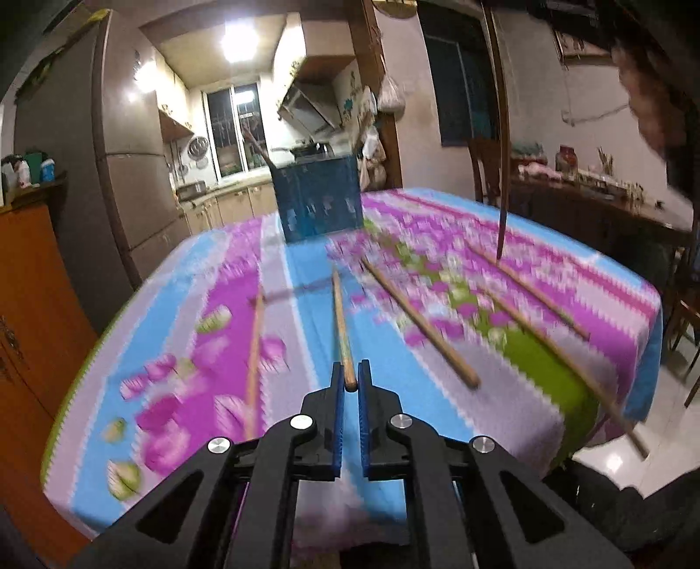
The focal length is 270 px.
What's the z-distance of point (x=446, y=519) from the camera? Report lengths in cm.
I'd say 4 centimetres.
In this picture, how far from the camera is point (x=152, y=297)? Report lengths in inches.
It's about 14 inches away.
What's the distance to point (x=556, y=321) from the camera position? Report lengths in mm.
Looks like 193 millimetres.
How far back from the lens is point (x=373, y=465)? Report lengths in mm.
Around 65 millimetres.
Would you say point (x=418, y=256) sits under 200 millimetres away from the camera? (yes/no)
No
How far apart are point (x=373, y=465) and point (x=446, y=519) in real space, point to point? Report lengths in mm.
28 millimetres or so.
